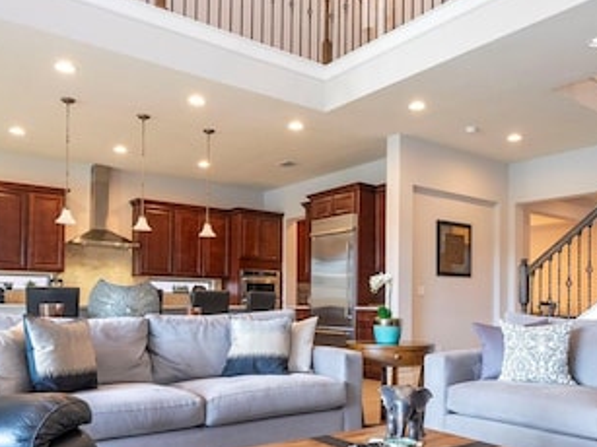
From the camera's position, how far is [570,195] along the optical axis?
266 inches

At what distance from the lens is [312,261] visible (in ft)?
24.2

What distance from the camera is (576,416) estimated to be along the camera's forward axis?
2.61m

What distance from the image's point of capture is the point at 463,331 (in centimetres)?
665

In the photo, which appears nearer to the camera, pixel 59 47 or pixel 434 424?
pixel 434 424

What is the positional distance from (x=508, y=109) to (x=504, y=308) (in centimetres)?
280

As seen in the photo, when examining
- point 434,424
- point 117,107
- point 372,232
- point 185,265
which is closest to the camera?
point 434,424

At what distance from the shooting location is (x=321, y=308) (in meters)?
7.12

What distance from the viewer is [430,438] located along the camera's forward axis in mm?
2093

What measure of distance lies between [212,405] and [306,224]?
5.63 metres

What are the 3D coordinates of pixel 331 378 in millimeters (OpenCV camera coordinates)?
(212, 986, 3442)

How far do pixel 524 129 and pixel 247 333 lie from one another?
3.97 meters

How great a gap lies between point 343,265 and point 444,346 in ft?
5.11

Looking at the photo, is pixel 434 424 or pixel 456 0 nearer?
pixel 434 424

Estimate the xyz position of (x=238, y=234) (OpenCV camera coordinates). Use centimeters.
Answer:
(-90, 20, 858)

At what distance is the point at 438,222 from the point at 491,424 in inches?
144

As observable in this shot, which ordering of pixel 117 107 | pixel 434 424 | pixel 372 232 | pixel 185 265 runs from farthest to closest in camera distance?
pixel 185 265 → pixel 372 232 → pixel 117 107 → pixel 434 424

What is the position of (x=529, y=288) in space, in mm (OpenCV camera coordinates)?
(2370, 682, 5616)

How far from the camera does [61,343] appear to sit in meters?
2.81

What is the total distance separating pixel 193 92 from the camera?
500 cm

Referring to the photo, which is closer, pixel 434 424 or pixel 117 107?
pixel 434 424

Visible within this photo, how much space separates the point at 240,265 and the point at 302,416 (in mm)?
5391

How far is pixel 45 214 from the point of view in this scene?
23.4 ft
